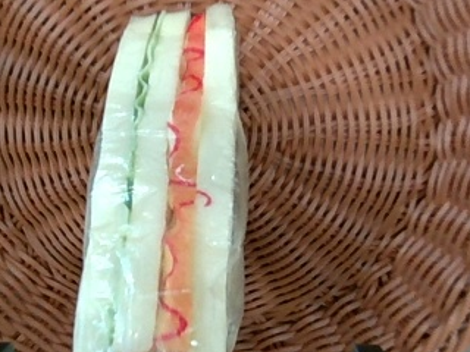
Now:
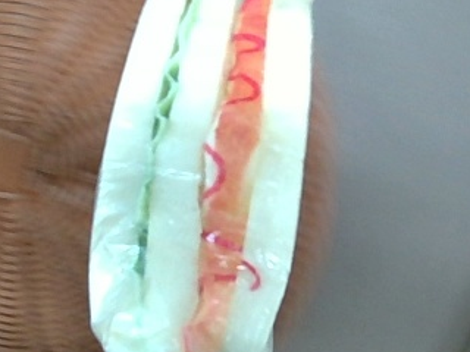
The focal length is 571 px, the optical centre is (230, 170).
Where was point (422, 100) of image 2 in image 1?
out of view
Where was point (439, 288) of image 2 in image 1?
out of view
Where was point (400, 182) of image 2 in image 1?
out of view
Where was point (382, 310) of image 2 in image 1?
out of view
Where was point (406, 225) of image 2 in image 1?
out of view
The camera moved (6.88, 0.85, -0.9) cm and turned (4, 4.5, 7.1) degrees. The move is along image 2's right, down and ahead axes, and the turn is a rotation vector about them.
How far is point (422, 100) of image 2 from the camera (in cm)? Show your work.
In image 1: out of view, so can't triangulate
Depth by eye: about 28.8 cm
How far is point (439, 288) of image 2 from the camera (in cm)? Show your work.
In image 1: out of view, so can't triangulate
Depth by eye: about 30.7 cm
